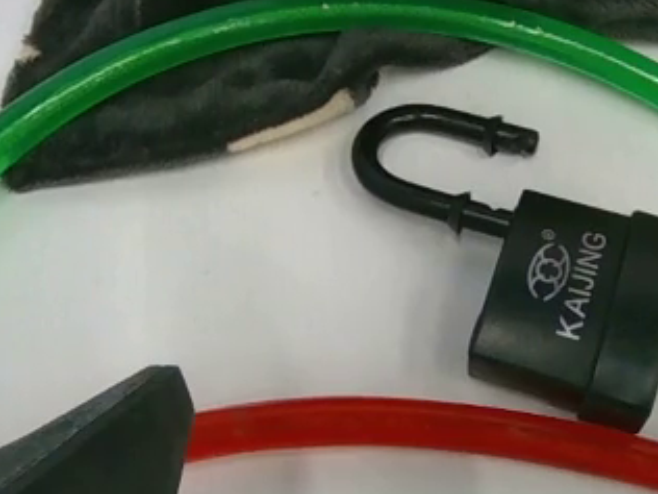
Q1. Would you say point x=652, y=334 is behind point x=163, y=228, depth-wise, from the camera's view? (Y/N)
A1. N

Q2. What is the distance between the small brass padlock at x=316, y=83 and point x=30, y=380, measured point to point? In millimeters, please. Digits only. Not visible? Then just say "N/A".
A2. N/A

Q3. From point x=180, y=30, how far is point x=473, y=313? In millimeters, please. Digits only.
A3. 119

